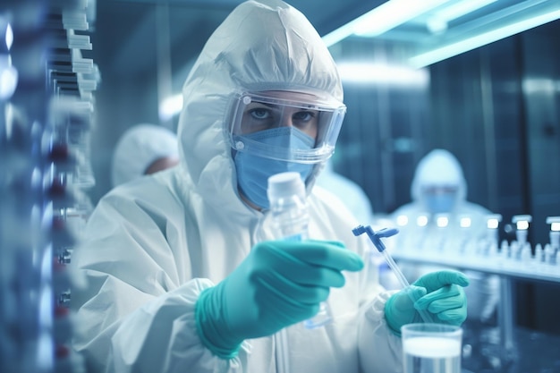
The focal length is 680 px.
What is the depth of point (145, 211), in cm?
93.7
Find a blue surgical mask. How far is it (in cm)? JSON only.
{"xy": [268, 166], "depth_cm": 92.5}
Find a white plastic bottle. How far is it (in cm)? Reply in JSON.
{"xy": [292, 222], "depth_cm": 71.7}
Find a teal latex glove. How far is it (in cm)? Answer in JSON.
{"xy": [270, 292], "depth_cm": 69.4}
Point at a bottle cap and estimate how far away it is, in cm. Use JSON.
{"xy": [285, 185], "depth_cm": 68.5}
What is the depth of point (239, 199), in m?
0.952
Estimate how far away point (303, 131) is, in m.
0.967
